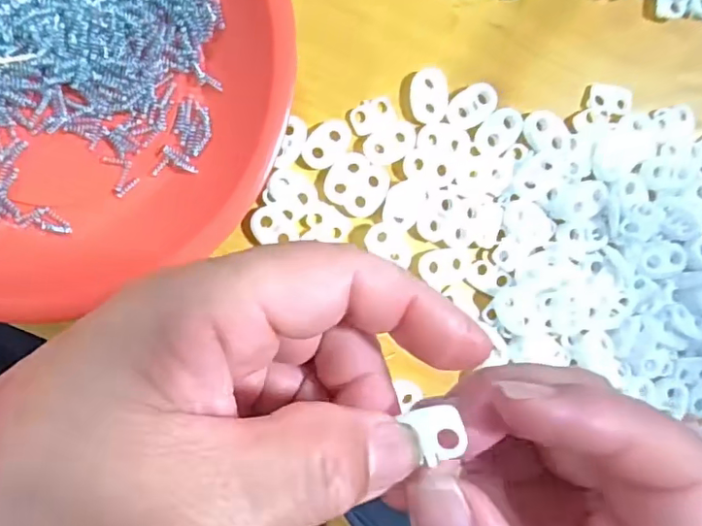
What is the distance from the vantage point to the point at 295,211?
0.231 m

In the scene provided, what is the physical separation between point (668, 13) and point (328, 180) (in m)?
0.167

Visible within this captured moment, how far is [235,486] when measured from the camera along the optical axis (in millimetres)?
97

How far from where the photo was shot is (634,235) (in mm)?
250

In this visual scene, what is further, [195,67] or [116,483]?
[195,67]

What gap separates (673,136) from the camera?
0.862ft

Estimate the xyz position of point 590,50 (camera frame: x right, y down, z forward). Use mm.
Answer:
(103, -93, 259)

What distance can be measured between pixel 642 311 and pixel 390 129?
136 millimetres

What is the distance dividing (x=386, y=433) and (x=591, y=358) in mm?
157

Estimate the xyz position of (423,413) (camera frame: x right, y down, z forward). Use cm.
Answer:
(1.7, 3.5, 13.0)

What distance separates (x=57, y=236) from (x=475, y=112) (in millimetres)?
184

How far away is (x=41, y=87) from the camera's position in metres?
0.206

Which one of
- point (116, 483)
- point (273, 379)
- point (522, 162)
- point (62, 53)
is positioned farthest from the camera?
point (522, 162)

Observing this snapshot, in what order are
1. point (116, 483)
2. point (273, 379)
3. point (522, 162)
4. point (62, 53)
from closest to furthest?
point (116, 483) → point (273, 379) → point (62, 53) → point (522, 162)

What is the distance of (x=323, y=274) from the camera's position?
117 mm

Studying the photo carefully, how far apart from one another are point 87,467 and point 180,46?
18.0cm

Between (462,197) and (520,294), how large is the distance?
49 mm

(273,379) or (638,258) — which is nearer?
(273,379)

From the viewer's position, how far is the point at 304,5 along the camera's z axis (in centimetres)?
23.2

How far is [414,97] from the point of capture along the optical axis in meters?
0.240

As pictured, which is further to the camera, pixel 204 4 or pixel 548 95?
pixel 548 95

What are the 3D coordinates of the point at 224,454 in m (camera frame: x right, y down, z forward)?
(-0.024, 0.036, 0.099)

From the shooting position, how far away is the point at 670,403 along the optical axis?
25.5 cm
